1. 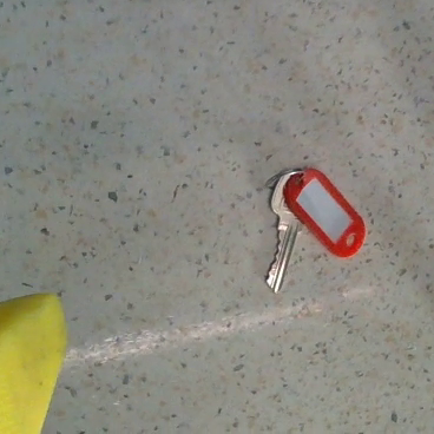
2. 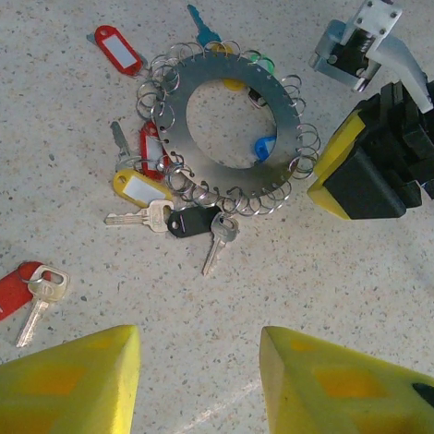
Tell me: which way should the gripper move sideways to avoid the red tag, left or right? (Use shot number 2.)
right

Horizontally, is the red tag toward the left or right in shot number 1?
right

